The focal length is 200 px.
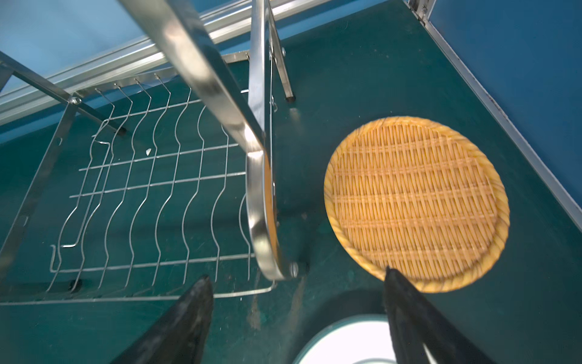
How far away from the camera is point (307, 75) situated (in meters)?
0.330

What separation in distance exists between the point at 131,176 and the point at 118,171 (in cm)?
3.1

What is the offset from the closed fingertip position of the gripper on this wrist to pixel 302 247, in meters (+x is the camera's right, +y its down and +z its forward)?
(0.012, 0.038, 0.146)

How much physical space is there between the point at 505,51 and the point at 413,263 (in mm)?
291

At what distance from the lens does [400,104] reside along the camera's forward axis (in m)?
0.283

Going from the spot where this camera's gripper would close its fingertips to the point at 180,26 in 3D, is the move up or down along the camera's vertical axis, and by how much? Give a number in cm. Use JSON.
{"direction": "up", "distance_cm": 8.7}

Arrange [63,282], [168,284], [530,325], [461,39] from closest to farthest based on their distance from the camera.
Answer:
[530,325]
[168,284]
[63,282]
[461,39]

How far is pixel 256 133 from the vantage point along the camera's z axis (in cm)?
10.9

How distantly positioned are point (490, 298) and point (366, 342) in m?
0.123

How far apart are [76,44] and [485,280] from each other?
604 mm

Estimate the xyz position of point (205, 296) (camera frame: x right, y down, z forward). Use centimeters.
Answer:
(-3.7, 5.1, 8.6)

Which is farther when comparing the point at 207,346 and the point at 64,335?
the point at 64,335

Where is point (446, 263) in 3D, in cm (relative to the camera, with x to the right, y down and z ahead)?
(14.8, 8.8, 19.7)

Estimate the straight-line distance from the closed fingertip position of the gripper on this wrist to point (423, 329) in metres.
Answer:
0.052

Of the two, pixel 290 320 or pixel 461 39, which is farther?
pixel 461 39

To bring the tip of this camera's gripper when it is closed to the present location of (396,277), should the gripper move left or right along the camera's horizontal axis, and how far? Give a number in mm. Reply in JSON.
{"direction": "right", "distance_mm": 45}

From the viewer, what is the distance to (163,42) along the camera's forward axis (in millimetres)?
59

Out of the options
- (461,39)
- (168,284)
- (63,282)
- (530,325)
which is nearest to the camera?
(530,325)

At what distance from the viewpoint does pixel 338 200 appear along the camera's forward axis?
23.3 centimetres

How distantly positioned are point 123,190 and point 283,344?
30.4 centimetres

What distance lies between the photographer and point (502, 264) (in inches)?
7.91

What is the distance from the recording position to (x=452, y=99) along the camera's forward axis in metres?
0.273

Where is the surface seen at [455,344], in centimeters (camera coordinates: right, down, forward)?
(4.6, 4.7, 5.8)

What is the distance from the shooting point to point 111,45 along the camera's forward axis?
323 mm

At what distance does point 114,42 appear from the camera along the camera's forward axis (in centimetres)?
32.0

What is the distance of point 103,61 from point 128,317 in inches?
13.42

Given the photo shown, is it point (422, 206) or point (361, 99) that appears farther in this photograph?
point (361, 99)
